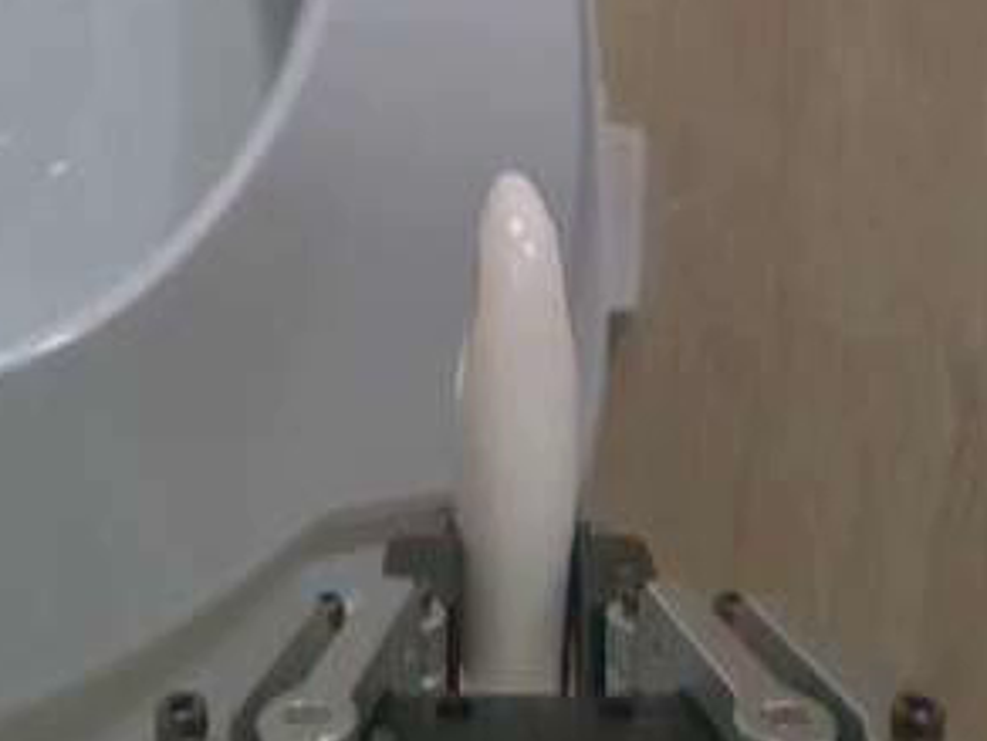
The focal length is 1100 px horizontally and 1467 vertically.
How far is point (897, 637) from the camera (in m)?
0.574
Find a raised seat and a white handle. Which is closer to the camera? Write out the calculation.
Raised seat: pixel (414, 76), depth ~ 28.2 cm
White handle: pixel (512, 380), depth ~ 18.5 cm
Depths: 18.5 < 28.2
Answer: white handle
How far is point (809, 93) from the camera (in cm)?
62.8
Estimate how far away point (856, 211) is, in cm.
60.3
